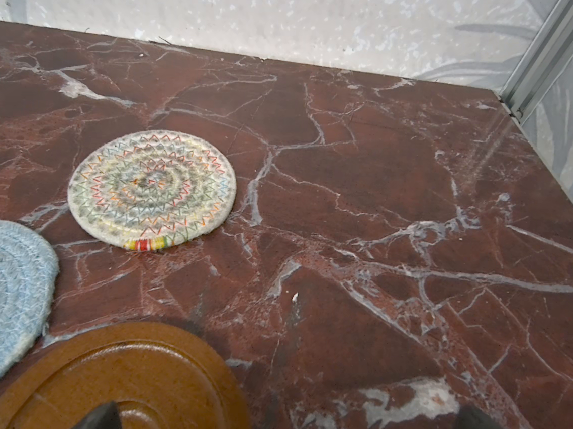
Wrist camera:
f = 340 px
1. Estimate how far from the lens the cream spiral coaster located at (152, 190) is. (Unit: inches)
9.0 in
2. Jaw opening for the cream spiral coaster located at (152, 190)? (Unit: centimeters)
10.5 cm
